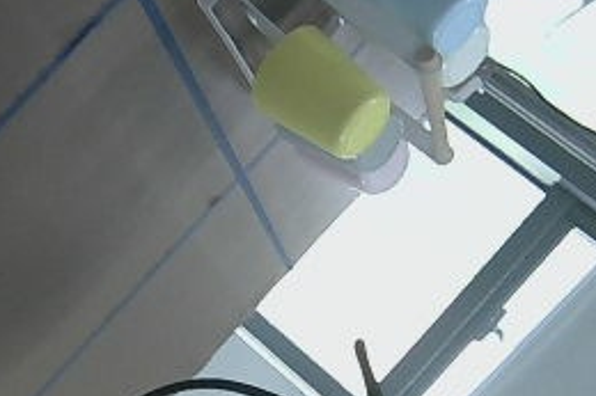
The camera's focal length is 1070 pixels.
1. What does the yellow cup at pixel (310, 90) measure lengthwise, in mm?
I make the yellow cup at pixel (310, 90) about 100mm.
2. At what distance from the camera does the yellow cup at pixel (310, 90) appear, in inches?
I'd estimate 30.1in.
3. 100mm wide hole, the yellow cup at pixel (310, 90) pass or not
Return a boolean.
true
